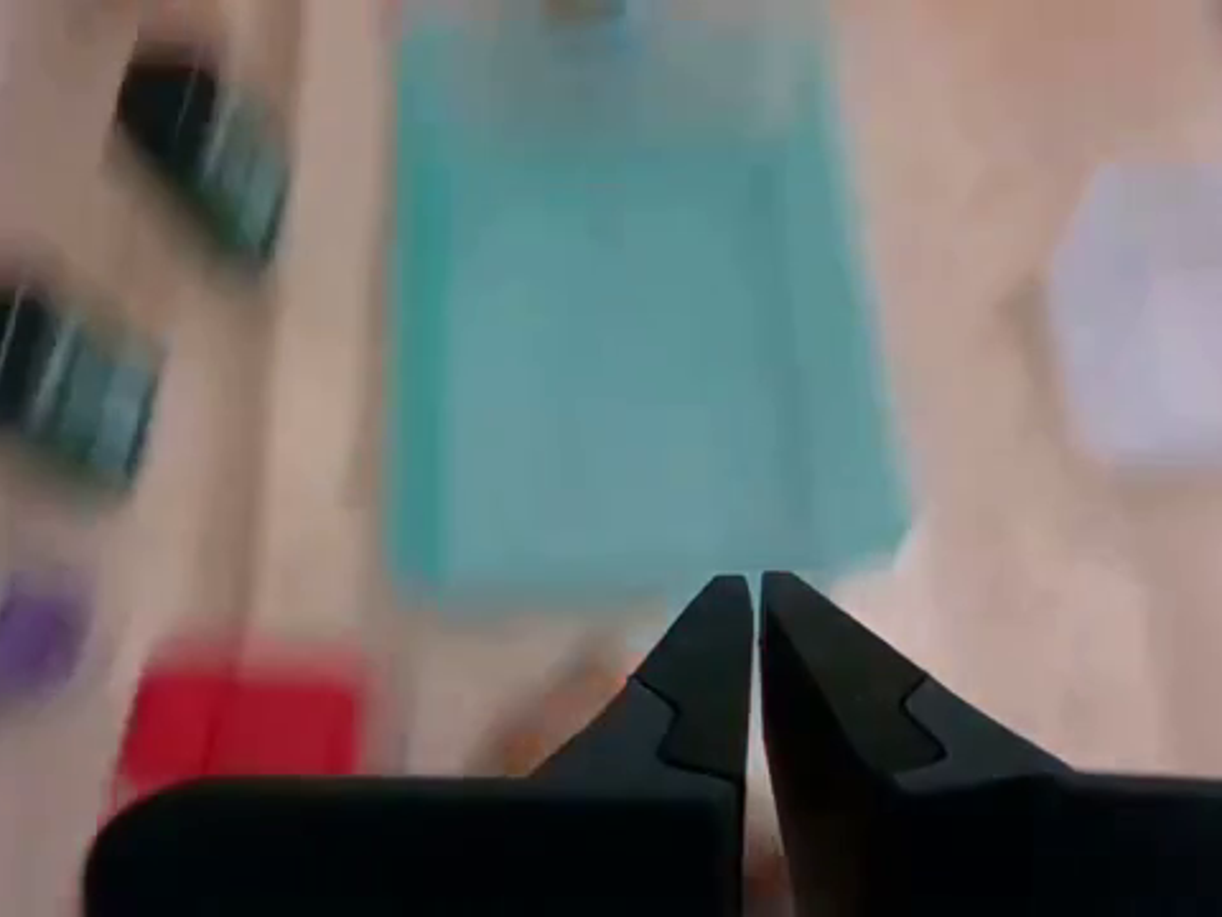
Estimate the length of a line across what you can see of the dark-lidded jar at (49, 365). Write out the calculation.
True size ~ 4.7 cm
Opposite edges: (15, 436), (76, 313)
Size in the image = sqrt((76 - 15)**2 + (436 - 313)**2) = 137 px
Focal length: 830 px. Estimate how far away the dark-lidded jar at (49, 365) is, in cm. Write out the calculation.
Depth = focal length * true size / size in the image = 830 * 4.7 / 137 = 28.5 cm
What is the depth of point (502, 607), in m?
0.334
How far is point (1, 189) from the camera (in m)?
0.374
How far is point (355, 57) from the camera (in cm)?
41.2
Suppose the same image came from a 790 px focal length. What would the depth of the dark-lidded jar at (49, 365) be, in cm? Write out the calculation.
Depth = focal length * true size / size in the image = 790 * 4.7 / 137 = 27.1 cm
